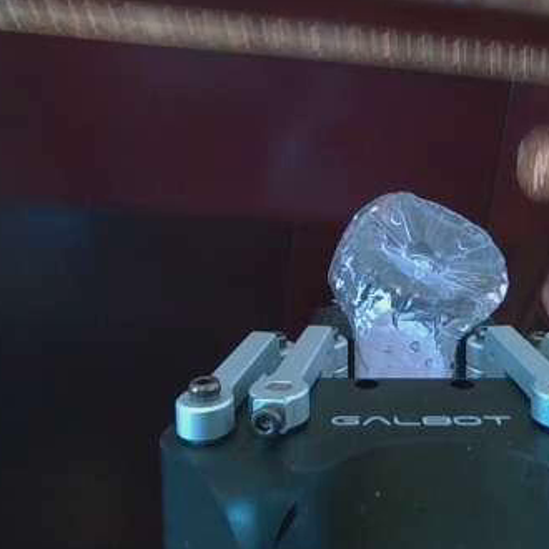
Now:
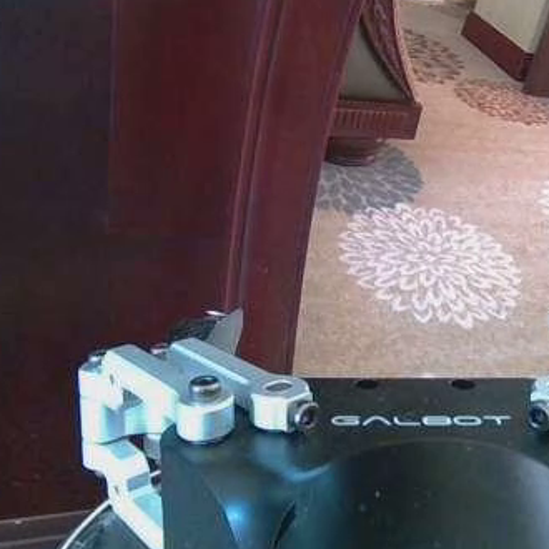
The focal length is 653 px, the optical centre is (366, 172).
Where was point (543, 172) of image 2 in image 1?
out of view
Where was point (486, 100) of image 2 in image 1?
out of view
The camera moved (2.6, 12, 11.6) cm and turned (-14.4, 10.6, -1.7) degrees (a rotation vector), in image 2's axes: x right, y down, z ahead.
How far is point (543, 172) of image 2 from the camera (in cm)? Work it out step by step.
Same point in image 1: out of view, so can't triangulate
Depth by eye: about 152.5 cm
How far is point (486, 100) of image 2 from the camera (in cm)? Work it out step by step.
Same point in image 1: out of view, so can't triangulate
Depth by eye: about 185.0 cm
